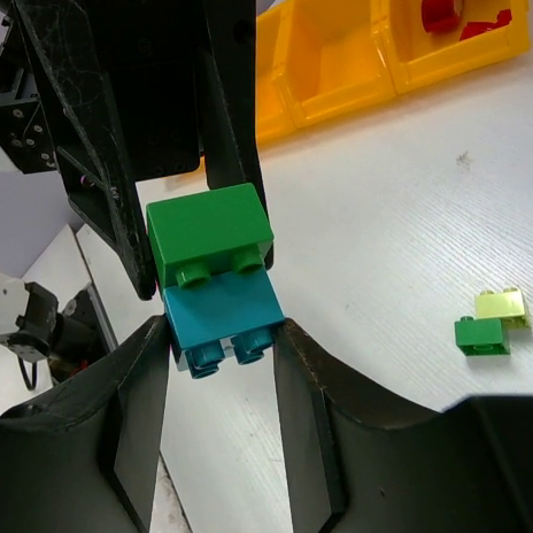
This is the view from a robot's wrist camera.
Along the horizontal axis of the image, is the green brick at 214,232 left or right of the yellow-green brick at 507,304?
Left
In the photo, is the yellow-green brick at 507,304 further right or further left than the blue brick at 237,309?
Right
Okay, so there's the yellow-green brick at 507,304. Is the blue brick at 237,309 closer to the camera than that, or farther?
Closer
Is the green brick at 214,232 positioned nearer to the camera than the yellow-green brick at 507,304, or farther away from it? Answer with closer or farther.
Closer
